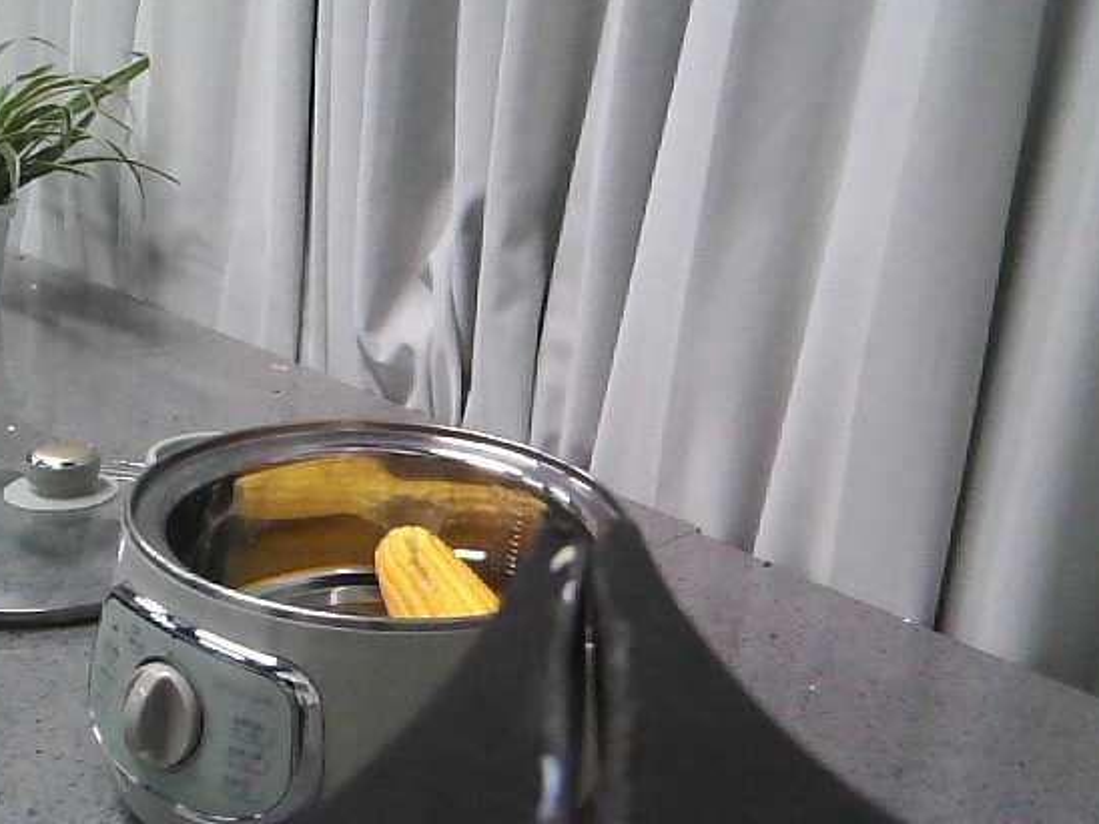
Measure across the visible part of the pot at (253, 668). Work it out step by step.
Real span ~ 24.4 cm
Opposite edges: (121, 786), (433, 427)
Span in pixels = sqrt((433 - 121)**2 + (786 - 427)**2) = 476 px
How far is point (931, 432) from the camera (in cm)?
71.7
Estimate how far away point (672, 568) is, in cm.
76.1
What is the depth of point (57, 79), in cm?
125.3
